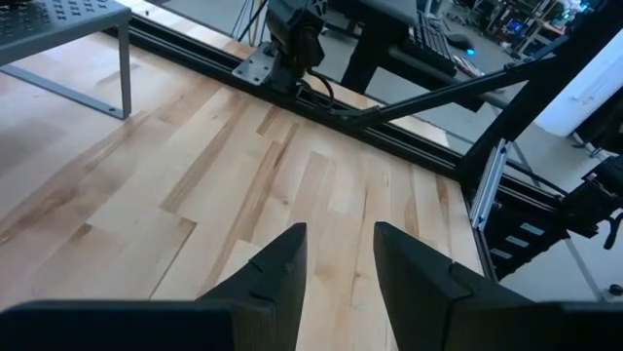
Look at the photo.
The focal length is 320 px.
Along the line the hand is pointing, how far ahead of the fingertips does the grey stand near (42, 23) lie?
around 0.174 m
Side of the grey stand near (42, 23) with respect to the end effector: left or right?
left
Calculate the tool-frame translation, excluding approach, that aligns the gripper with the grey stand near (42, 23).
0.223 m to the left; 0.086 m up
